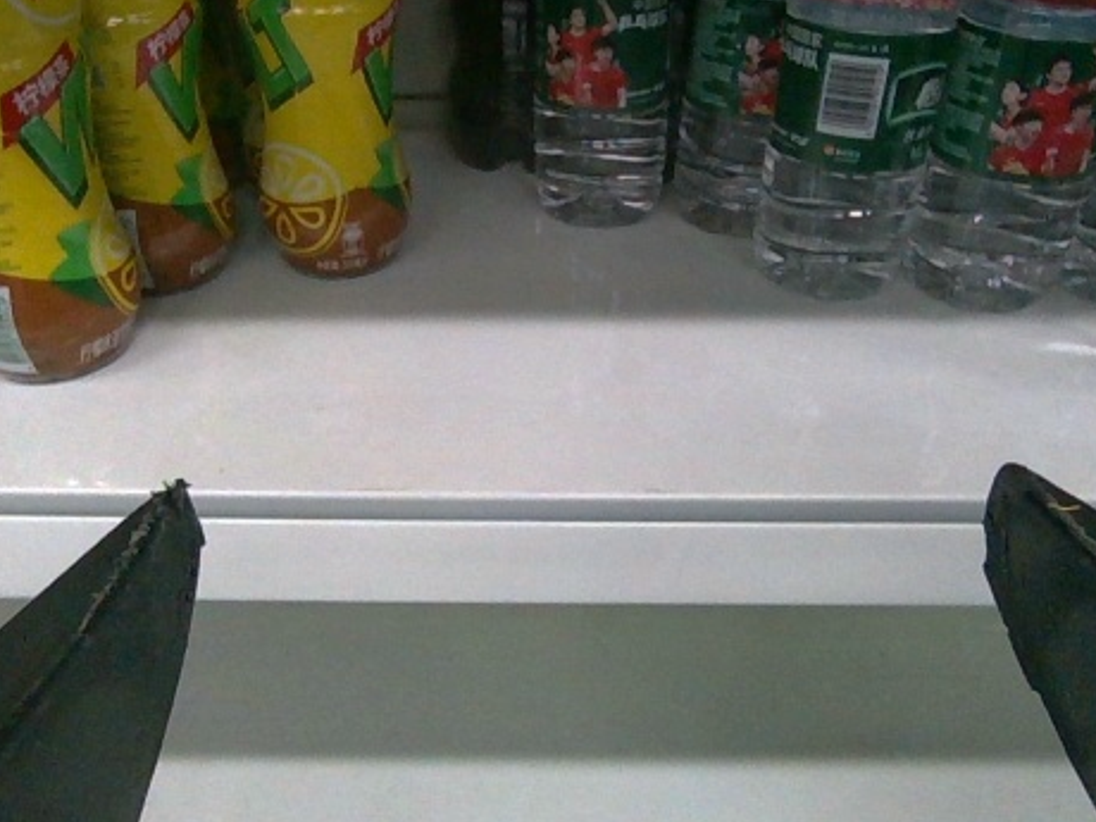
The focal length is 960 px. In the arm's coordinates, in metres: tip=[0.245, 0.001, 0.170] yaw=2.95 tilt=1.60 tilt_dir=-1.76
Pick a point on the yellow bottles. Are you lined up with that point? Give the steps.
Yellow bottles: at (3, 75)
Going straight down, the gripper lands: below the image
Gap right in the image ≈ -0.163 m
Gap up in the image ≈ 0.220 m
Image right, in the arm's axes = (cos(yaw), sin(yaw)) = (cos(2.95), sin(2.95)) = (-0.982, 0.190)
Image up, in the arm's axes = (-sin(yaw), cos(yaw)) = (-0.190, -0.982)
Move = gap right · image right + gap up · image up = -0.163 · (-0.982, 0.190) + 0.220 · (-0.190, -0.982) = (0.118, -0.247) m
Goal = tip + move = (0.245, 0.001) + (0.118, -0.247) = (0.363, -0.246) m
Distance to move = √(0.118² + (-0.247)²) = 0.274 m
Lined up (within 0.02 m)? 0.274 ≥ 0.02, so no
